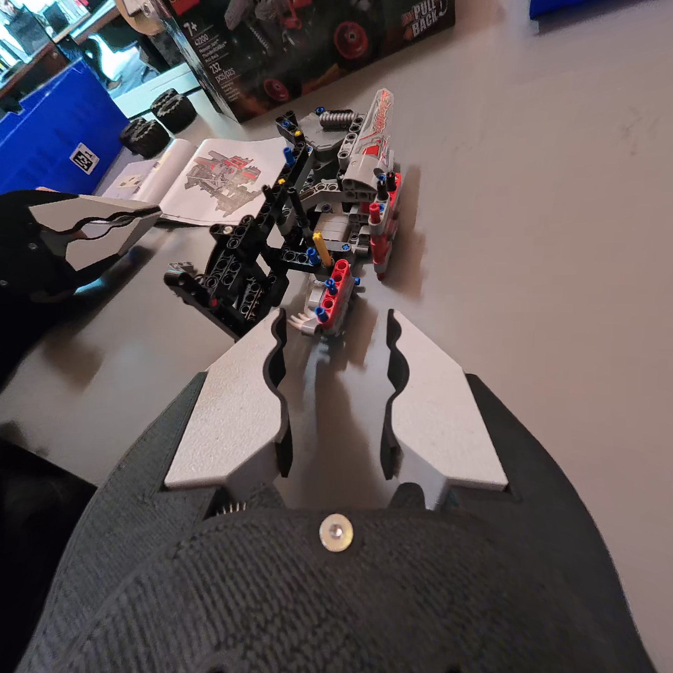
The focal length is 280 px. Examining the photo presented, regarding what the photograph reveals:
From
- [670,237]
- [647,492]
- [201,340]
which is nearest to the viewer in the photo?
[647,492]

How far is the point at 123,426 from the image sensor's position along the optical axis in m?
0.216

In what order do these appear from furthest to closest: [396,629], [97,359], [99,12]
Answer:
[99,12] → [97,359] → [396,629]

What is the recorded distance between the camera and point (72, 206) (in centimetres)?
27.0

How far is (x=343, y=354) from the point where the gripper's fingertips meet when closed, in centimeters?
3.2

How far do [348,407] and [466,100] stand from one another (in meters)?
0.258

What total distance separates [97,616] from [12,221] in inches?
14.24

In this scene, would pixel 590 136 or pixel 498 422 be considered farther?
pixel 590 136

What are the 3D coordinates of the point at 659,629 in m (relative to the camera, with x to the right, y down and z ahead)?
(0.102, 0.092, 0.089)

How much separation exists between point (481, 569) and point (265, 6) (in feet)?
1.423

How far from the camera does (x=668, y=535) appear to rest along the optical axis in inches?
3.78

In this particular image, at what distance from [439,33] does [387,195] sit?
0.267m

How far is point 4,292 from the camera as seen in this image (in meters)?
0.261

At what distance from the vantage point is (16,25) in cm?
267.9

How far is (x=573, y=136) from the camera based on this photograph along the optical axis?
17.5 cm

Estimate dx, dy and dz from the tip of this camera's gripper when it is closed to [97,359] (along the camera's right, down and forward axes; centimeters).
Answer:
(-22.5, 3.6, 11.4)

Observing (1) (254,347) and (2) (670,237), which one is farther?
(2) (670,237)

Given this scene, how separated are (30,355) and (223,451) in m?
0.406

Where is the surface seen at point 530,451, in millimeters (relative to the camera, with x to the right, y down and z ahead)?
(46, 28, 68)

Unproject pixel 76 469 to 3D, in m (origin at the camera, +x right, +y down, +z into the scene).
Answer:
(-0.197, 0.101, 0.215)

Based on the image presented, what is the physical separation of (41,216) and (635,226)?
1.450 feet

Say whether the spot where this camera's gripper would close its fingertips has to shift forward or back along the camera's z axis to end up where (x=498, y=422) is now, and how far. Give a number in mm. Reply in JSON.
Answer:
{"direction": "back", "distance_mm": 78}

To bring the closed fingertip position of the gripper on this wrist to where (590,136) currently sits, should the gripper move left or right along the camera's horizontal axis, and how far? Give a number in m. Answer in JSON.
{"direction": "right", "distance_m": 0.154}

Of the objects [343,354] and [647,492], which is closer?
[647,492]

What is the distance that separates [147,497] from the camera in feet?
0.191

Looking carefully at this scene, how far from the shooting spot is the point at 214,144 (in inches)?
13.58

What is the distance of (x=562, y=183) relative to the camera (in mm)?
165
